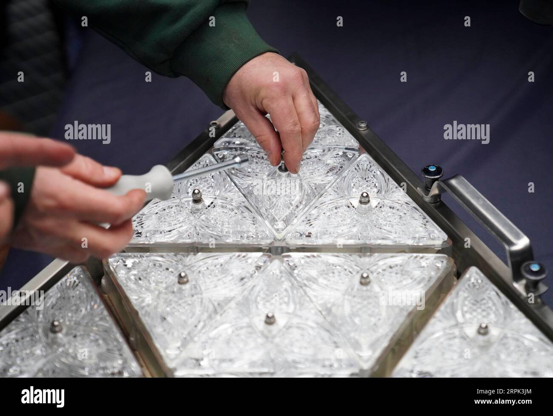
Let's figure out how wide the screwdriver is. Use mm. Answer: 25 mm
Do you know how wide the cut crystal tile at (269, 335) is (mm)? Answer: 112 mm
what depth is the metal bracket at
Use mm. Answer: 729 mm
